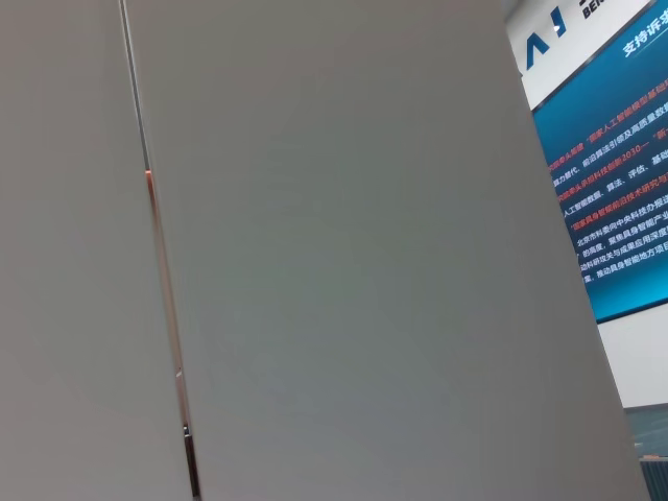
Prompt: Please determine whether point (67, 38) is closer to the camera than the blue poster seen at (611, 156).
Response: yes

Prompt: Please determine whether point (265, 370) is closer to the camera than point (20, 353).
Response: no

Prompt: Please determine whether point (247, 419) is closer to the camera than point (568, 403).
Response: yes

